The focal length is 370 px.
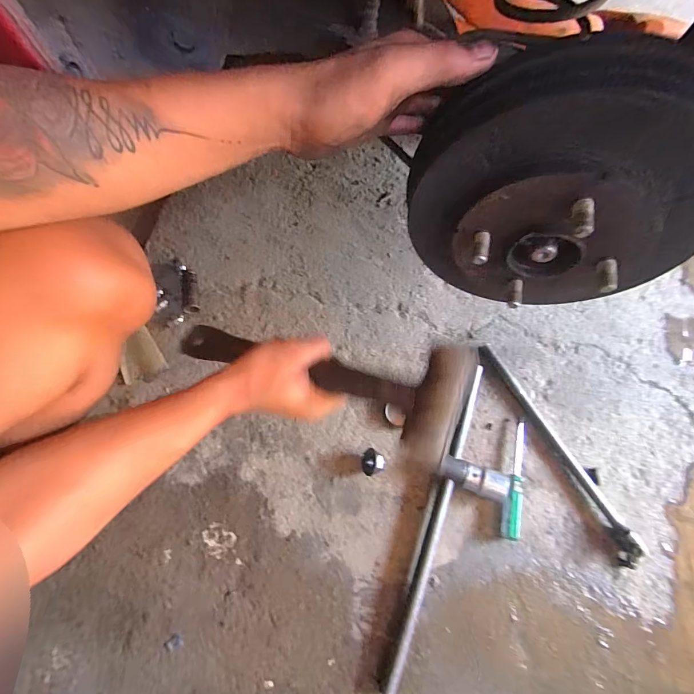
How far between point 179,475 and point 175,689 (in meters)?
0.258

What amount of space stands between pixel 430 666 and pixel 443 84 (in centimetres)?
62.3

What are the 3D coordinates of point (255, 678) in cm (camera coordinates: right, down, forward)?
(-11.7, 42.4, 47.3)

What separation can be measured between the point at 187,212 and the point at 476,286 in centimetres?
62.8

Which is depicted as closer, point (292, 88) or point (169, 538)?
point (292, 88)

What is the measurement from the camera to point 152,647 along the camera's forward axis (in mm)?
480

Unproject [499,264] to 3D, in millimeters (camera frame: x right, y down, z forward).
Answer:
(134, -73, 325)

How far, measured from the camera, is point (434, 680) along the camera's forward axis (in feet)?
1.546

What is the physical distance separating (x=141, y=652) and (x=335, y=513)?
297 millimetres

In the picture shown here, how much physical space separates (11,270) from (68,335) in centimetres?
4.8

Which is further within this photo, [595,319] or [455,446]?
[595,319]

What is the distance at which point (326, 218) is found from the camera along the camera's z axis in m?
0.752

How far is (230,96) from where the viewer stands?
0.697ft

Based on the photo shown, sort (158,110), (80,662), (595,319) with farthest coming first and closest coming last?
(595,319) → (80,662) → (158,110)

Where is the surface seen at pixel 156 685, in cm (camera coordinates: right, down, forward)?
(-24.0, 42.6, 46.6)

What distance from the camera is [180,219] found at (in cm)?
74.6

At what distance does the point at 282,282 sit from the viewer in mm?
693

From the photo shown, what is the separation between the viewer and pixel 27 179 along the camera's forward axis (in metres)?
0.202

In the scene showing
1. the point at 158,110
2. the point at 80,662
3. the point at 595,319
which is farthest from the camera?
the point at 595,319

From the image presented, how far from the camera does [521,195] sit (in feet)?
0.855

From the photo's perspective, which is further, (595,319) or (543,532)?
(595,319)

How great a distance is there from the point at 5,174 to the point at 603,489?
739 millimetres

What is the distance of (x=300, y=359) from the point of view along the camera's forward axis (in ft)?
1.100
